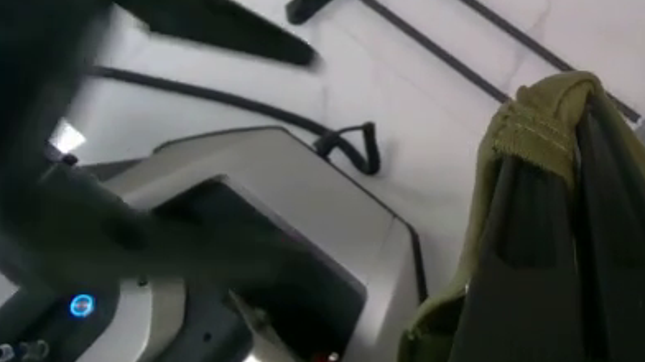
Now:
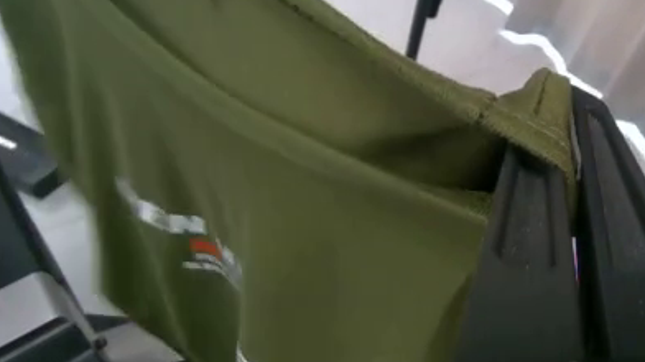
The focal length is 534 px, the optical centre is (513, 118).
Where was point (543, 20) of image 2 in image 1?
out of view
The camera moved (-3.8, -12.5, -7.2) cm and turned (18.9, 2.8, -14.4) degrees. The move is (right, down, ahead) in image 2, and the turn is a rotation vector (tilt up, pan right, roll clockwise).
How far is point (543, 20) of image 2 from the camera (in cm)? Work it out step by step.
In image 1: out of view, so can't triangulate
Estimated depth ≈ 173.1 cm
